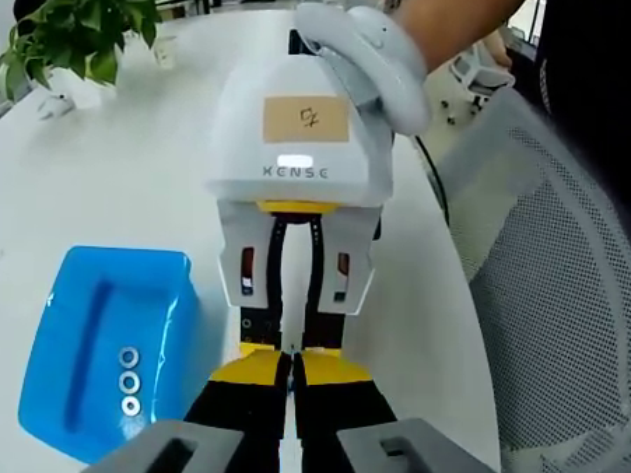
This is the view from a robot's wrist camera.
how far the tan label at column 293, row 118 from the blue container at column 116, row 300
They're about 23.8 cm apart.
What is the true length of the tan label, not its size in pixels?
That's around 2.7 cm.
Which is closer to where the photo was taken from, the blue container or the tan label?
Looks like the tan label.
